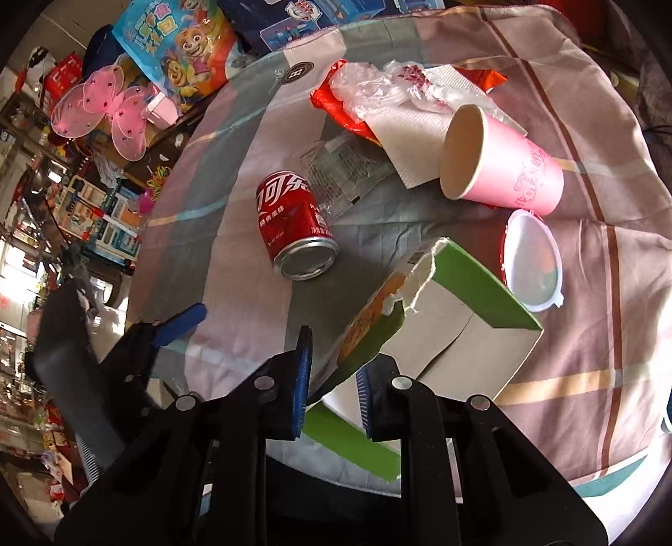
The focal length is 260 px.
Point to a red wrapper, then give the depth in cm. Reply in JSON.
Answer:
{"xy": [336, 109], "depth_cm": 20.1}

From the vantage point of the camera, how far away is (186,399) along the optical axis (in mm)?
67

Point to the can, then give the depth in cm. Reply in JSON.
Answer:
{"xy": [293, 222], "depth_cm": 20.0}

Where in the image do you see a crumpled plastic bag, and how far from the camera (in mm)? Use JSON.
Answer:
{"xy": [378, 84], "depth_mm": 176}

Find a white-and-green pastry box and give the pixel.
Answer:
[441,318]

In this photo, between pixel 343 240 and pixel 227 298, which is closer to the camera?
pixel 343 240

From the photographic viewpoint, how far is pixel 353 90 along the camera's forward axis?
184 millimetres

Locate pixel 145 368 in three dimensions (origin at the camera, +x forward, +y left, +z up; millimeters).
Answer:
(147, 141, -74)

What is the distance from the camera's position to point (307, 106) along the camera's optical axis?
13.29 inches

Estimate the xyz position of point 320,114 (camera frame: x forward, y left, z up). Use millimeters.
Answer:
(317, 17, 222)

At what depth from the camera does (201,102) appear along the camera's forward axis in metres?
0.616

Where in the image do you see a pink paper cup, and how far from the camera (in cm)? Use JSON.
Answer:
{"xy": [499, 167], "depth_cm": 12.3}

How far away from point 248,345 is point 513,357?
8.89 inches

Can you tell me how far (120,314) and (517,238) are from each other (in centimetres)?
251.3

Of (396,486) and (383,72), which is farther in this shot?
(383,72)

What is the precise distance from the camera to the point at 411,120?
198mm

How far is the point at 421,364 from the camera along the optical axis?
137 millimetres

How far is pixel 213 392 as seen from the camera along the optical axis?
0.227 metres

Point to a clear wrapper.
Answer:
(345, 167)

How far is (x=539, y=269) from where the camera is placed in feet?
0.475

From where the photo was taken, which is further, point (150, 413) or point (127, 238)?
point (127, 238)

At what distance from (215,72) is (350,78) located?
0.626m
